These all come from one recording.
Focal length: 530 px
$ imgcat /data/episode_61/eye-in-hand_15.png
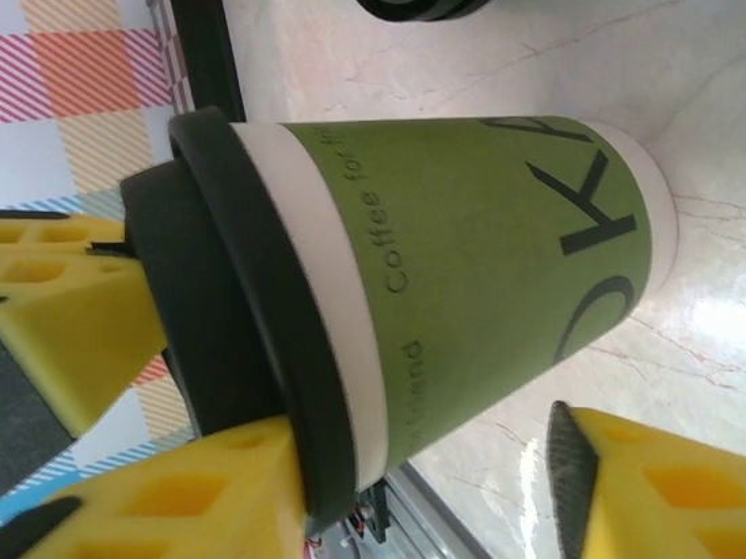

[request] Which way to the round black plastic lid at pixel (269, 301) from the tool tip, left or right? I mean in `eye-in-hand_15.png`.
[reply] Left
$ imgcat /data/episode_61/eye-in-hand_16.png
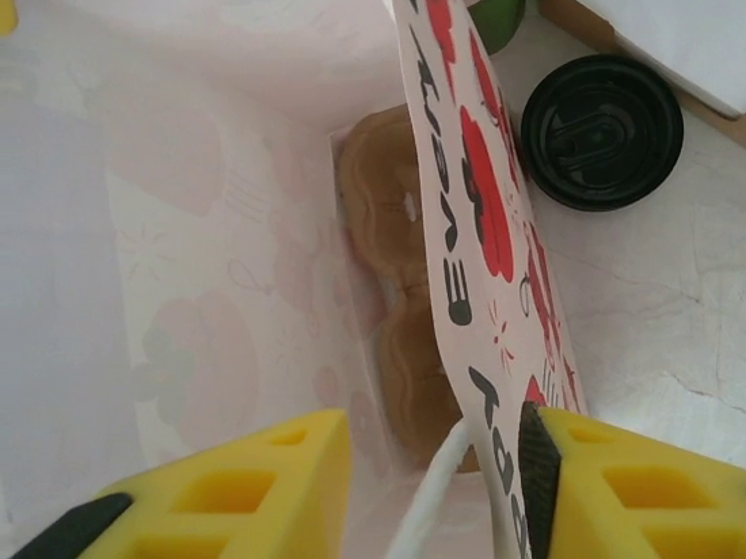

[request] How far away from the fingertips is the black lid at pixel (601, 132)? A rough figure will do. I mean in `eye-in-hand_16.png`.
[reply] 264 mm
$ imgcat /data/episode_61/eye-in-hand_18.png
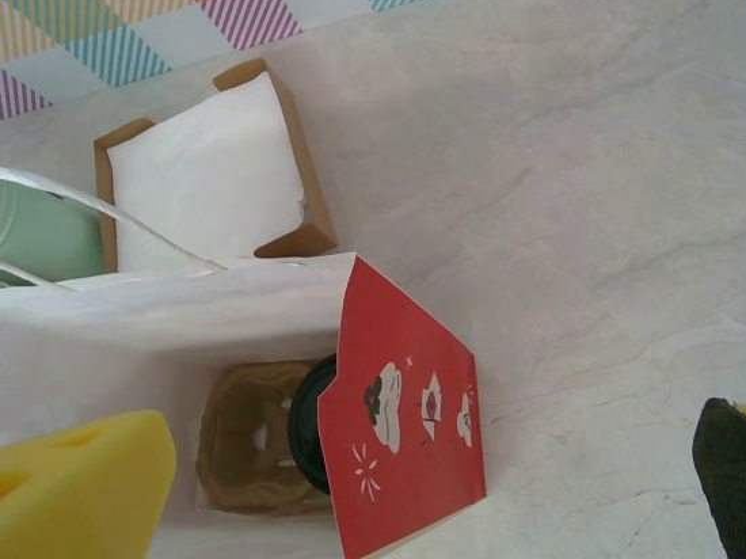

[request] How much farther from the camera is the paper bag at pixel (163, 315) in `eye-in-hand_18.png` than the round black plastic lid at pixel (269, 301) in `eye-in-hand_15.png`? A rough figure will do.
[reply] 209 mm
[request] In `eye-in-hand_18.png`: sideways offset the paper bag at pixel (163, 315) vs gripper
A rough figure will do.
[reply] Left 146 mm
